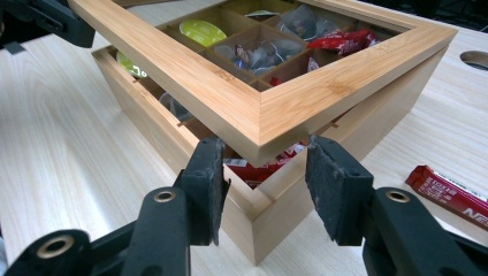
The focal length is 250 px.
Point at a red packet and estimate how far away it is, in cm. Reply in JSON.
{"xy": [455, 192], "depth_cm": 17.7}
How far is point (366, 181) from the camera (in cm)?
6.8
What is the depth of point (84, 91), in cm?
32.4
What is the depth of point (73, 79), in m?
0.344
